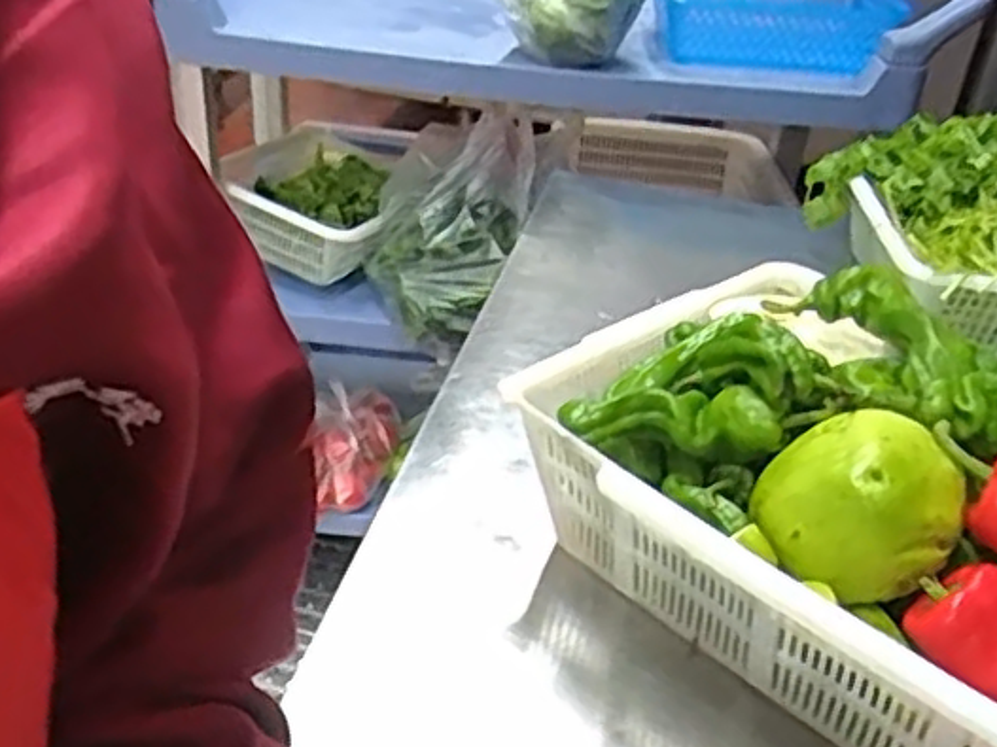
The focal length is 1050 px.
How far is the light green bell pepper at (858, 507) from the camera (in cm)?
49.8
